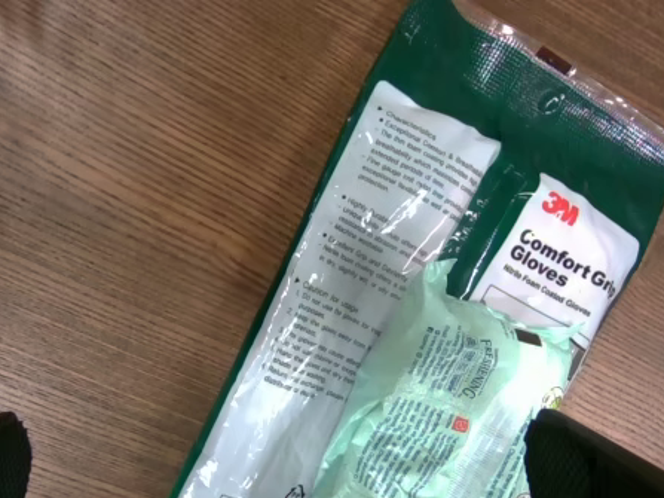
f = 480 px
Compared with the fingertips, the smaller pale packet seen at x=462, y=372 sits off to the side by 5.8 cm right.
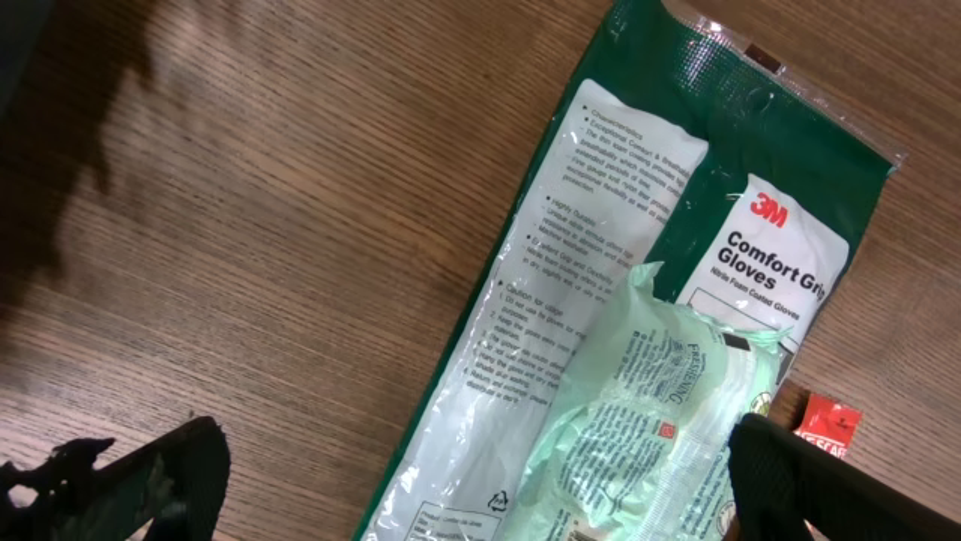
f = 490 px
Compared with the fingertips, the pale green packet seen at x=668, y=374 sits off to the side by 5.8 cm right.
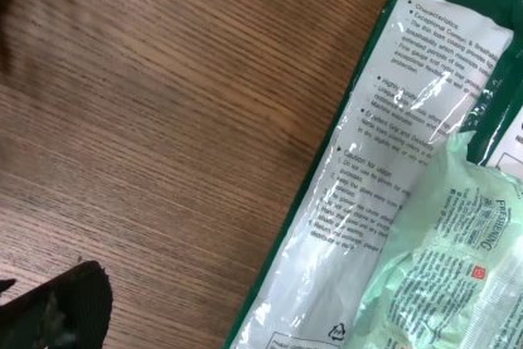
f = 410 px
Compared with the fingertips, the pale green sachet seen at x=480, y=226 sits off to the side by 5.8 cm right.
